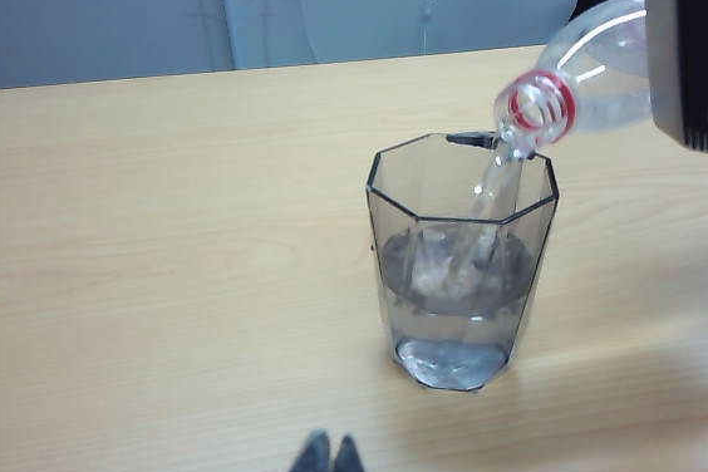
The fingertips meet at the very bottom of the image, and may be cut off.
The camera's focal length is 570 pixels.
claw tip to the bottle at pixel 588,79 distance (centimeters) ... 20.4
